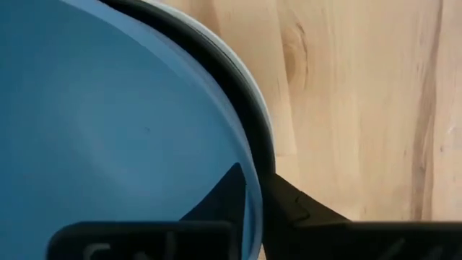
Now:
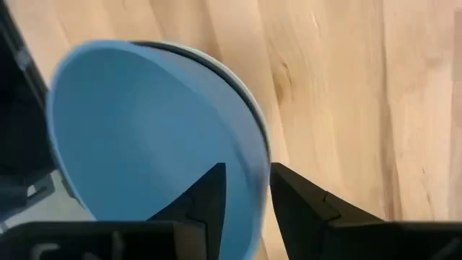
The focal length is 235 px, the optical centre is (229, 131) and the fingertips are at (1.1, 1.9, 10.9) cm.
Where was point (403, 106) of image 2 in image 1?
[452, 88]
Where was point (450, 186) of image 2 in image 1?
out of view
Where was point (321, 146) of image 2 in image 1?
[339, 135]
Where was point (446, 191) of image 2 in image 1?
out of view
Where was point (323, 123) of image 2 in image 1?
[344, 106]
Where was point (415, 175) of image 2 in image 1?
[455, 175]
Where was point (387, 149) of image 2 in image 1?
[423, 142]
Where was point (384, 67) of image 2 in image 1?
[436, 34]
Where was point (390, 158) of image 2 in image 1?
[426, 153]
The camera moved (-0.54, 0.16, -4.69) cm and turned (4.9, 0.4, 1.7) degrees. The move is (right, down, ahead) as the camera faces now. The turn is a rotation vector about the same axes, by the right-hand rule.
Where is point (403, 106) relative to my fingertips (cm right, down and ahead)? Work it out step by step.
Same point in image 1: (452, 88)
Lens distortion: small
Without the rotation = (452, 88) rotated by (-4.9, -0.4, -1.7) degrees = (445, 102)
Parallax in x = 445 - 403 = 42 px
Pixels from centre = 445 - 229 = 216 px
Depth = (focal length * move right - pixels from centre * move ahead) / parallax = (235 * (-0.54) - 216 * (-4.69)) / 42 = (-126.9 - (-1013.04)) / 42 = 886.14 / 42 = 21.1 cm
Right of the camera ~ 15.9 cm
Down from the camera ~ -2.3 cm
Offset = (right, down, depth) - fingertips = (15.9, -2.3, 21.1) - (1.1, 1.9, 10.9) = (14.8, -4.2, 10.2) cm
Is that point where the fingertips would close? no
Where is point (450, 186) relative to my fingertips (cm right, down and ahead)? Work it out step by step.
Same point in image 1: out of view, so can't triangulate
Estimated depth ~ 22.0 cm
Right of the camera ~ 21.0 cm
Down from the camera ~ 5.2 cm
Offset = (right, down, depth) - fingertips = (21.0, 5.2, 22.0) - (1.1, 1.9, 10.9) = (19.9, 3.3, 11.1) cm
Is that point where the fingertips would close? no
